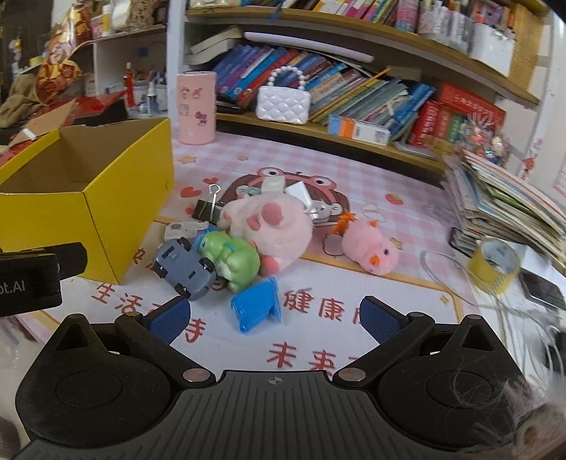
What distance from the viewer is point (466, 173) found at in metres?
0.43

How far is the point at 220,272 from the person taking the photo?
25.2 centimetres

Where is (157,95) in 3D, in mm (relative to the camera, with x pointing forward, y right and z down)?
(711, -376, -451)

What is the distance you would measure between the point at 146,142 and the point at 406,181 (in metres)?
0.52

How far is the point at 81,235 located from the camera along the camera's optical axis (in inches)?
8.13

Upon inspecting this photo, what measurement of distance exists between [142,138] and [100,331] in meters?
0.26

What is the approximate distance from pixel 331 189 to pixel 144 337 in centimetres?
42.0

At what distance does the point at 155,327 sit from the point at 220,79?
0.71 metres

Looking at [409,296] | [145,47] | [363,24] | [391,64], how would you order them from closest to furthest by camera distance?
[409,296] → [363,24] → [391,64] → [145,47]

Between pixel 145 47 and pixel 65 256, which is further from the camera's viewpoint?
pixel 145 47

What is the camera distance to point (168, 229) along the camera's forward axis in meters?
0.30

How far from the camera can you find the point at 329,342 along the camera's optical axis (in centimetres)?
23.1

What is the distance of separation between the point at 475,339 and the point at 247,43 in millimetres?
740

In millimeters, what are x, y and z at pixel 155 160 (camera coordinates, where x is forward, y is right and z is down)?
(317, -156, -98)

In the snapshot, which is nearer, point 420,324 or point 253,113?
point 420,324

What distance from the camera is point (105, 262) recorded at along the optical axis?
0.743 feet

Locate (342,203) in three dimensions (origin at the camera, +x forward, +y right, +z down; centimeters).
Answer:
(42.1, 11.3, -5.1)

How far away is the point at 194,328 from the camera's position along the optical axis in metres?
0.23

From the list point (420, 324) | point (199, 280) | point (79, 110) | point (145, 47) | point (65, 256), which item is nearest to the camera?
point (420, 324)

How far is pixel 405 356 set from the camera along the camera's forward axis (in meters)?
0.06

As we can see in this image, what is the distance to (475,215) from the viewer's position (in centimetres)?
36.6

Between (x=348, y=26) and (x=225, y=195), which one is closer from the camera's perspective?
(x=225, y=195)

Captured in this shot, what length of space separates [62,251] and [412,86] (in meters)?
0.74
